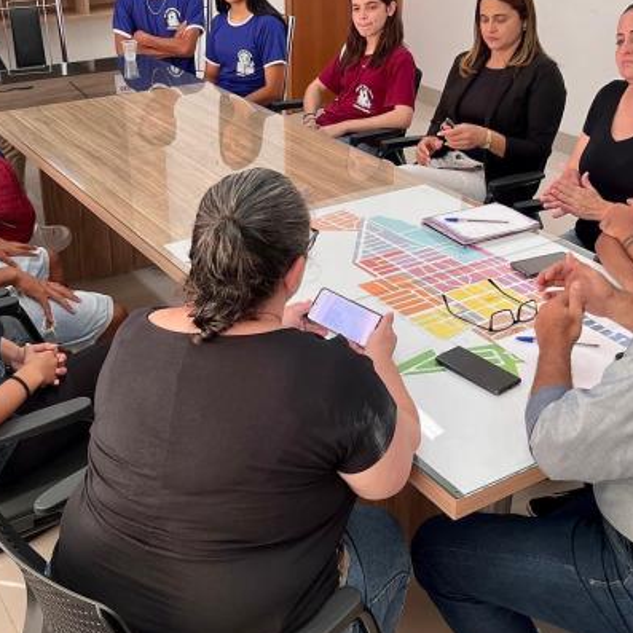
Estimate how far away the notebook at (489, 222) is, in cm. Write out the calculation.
Endpoints: (423, 220), (540, 225)
Real span ≈ 30.5 cm
Span in the image = sqrt((540 - 423)^2 + (225 - 220)^2) = 117 px
Focal length ≈ 870 px
Depth = focal length * real span / span in the image = 870 * 30.5 / 117 = 226.8 cm
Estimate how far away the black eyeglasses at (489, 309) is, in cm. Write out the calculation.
Endpoints: (451, 290), (529, 322)
Real span ≈ 17.7 cm
Span in the image = sqrt((529 - 451)^2 + (322 - 290)^2) = 84 px
Depth = focal length * real span / span in the image = 870 * 17.7 / 84 = 183.3 cm
